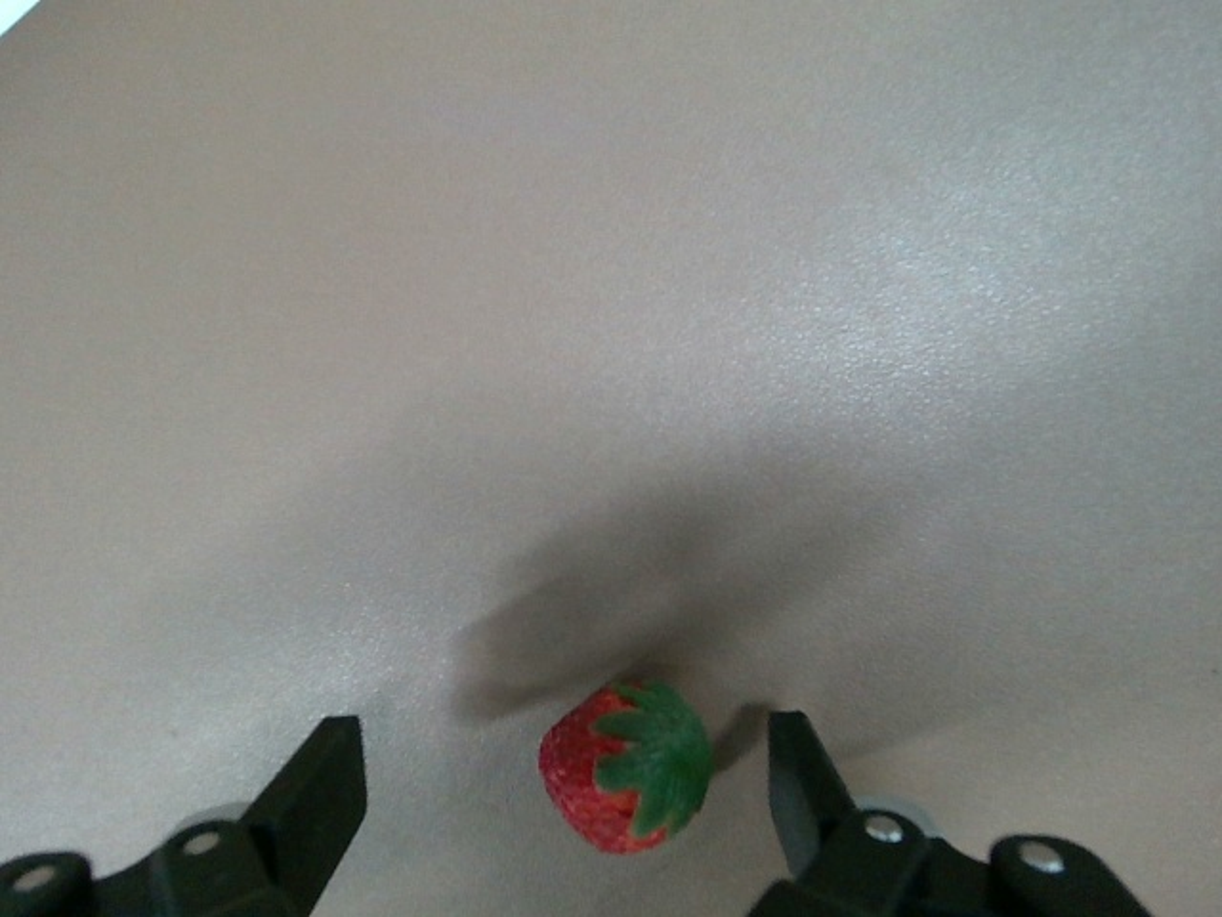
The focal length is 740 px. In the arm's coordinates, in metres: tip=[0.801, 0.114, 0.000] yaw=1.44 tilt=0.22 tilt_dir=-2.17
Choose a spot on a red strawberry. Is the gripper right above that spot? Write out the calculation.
Red strawberry: pixel (625, 763)
Spot straight below the gripper: (567, 730)
Gap right in the image: about 0.017 m
Gap up in the image: about 0.002 m
Image right, in the arm's axes = (cos(yaw), sin(yaw)) = (cos(1.44), sin(1.44)) = (0.130, 0.991)
Image up, in the arm's axes = (-sin(yaw), cos(yaw)) = (-0.991, 0.130)
Move = gap right * image right + gap up * image up = 0.017 * (0.130, 0.991) + 0.002 * (-0.991, 0.130) = (0.000, 0.017) m
Target = tip + move = (0.801, 0.114) + (0.000, 0.017) = (0.801, 0.131) m
Length of the move = sqrt(0.000^2 + 0.017^2) = 0.017 m
Lined up (within 0.02 m)? 0.017 < 0.02, so yes
